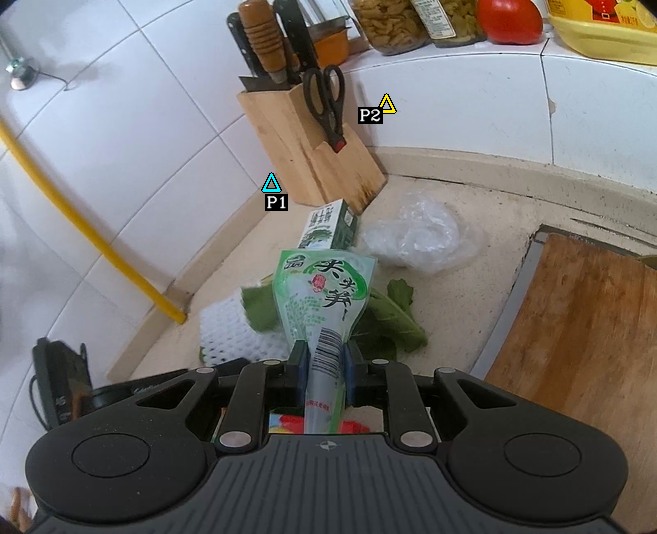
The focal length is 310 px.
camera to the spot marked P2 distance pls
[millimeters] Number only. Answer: 347
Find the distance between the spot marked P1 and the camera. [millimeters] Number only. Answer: 531
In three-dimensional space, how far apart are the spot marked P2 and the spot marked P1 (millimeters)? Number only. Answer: 262
